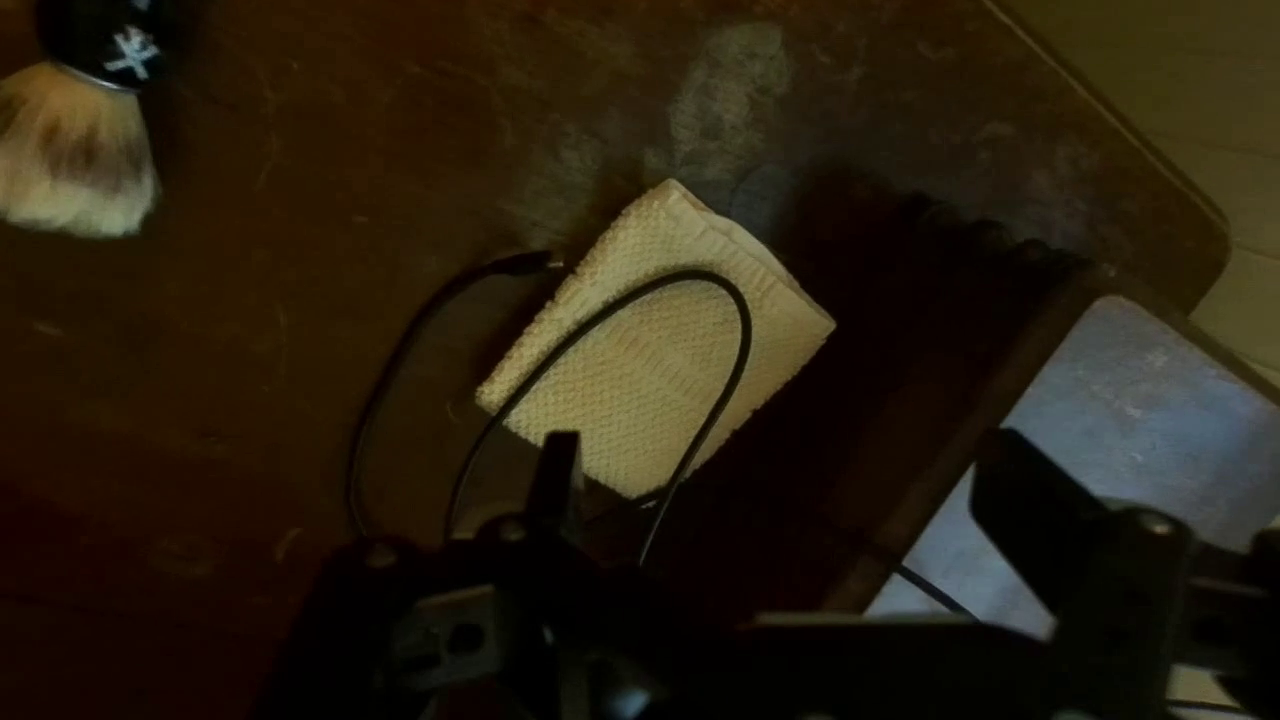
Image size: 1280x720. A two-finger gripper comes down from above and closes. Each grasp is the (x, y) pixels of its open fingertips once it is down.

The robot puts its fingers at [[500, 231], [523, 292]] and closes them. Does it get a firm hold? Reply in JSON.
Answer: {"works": true}

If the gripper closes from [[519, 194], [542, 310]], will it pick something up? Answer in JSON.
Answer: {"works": false, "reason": "blocked"}

